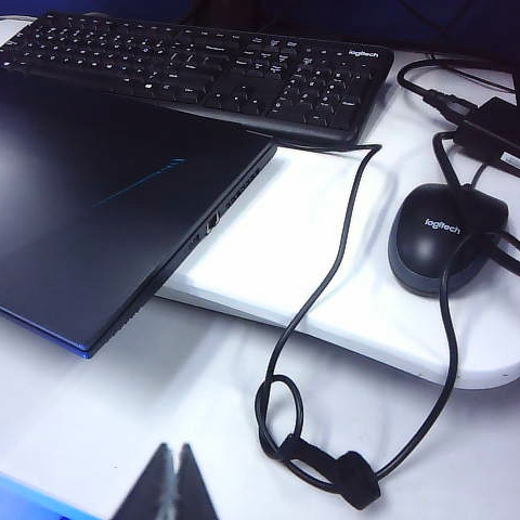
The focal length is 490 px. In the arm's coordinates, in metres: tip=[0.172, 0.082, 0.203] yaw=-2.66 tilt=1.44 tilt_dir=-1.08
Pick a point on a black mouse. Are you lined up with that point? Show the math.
Black mouse: pixel (443, 238)
Where the gripper would land, going straight down: below the picture
Offset right in the picture ≈ 0.130 m
Offset up in the picture ≈ 0.184 m
Picture right, in the arm's axes = (cos(yaw), sin(yaw)) = (cos(-2.66), sin(-2.66)) = (-0.886, -0.463)
Picture up, in the arm's axes = (-sin(yaw), cos(yaw)) = (0.463, -0.886)
Move = offset right × picture right + offset up × picture up = 0.130 × (-0.886, -0.463) + 0.184 × (0.463, -0.886) = (-0.030, -0.223) m
New position = tip + move = (0.172, 0.082) + (-0.030, -0.223) = (0.142, -0.141) m
Distance to move = √((-0.030)² + (-0.223)²) = 0.225 m
Lined up (within 0.02 m)? 0.225 ≥ 0.02, so no
